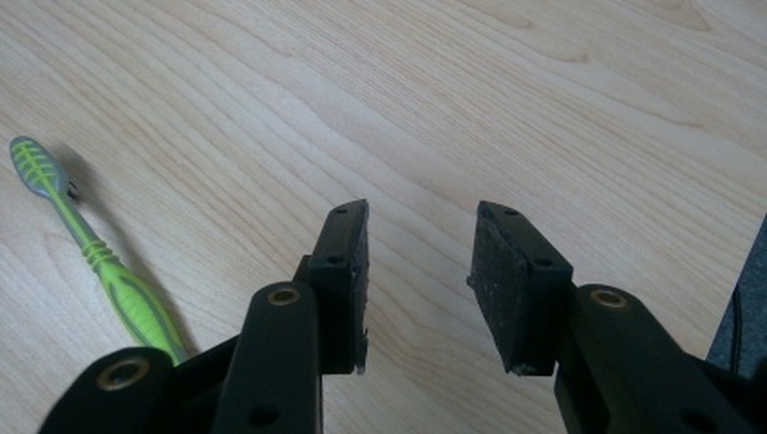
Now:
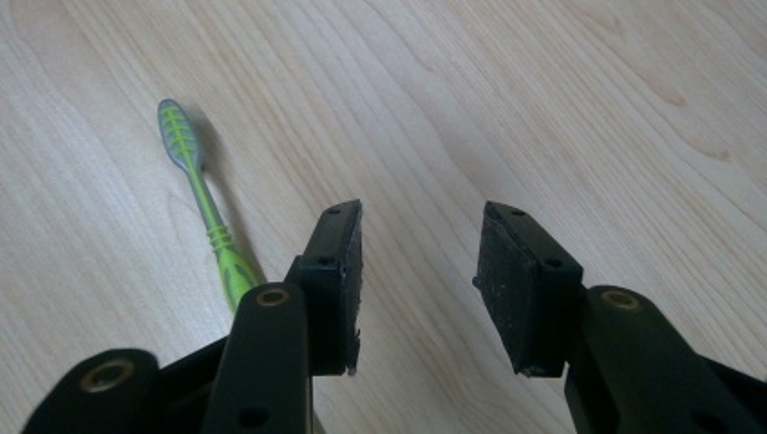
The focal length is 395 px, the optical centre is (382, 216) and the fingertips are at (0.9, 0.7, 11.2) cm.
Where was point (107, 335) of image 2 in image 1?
out of view
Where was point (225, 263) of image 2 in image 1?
[107, 276]
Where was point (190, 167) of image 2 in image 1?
[52, 191]
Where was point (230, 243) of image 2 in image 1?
[110, 256]
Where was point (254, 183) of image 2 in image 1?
[135, 200]
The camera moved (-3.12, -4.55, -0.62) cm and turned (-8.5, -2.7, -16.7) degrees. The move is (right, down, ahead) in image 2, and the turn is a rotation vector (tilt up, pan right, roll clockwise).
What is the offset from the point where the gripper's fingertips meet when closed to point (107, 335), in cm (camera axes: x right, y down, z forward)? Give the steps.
Match in image 1: out of view, so can't triangulate
Estimated depth ≈ 15.6 cm
Right of the camera ≈ -11.0 cm
Down from the camera ≈ 4.8 cm
From the fingertips = (right, down, depth) − fingertips = (-11.0, 4.8, 15.6) − (0.9, 0.7, 11.2) = (-11.9, 4.1, 4.4) cm
Would the fingertips close on that exact spot? no
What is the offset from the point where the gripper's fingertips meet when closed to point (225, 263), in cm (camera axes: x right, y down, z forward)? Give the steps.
Match in image 1: (107, 276)
Lens distortion: small
Without the rotation = (107, 276) rotated by (8.5, 2.7, 16.7) degrees = (136, 140)
Disparity in y = 140 − 263 = -123 px
Pixels from centre = 140 − 216 = -76 px
Depth = (focal length × move down − pixels from centre × move ahead) ÷ disparity = (395 × (-4.55) − (-76) × (-0.62)) ÷ (-123) = (-1797.25 − 47.12) ÷ (-123) = -1844.37 ÷ (-123) = 15.0 cm
Right of the camera = (x − centre x) × depth ÷ focal length = (225 − 382) × 15.0 ÷ 395 = -6.0 cm
Down from the camera = (y − centre y) × depth ÷ focal length = (263 − 216) × 15.0 ÷ 395 = 1.8 cm
From the fingertips = (right, down, depth) − fingertips = (-6.0, 1.8, 15.0) − (0.9, 0.7, 11.2) = (-6.9, 1.1, 3.8) cm
Would the fingertips close on that exact spot? no
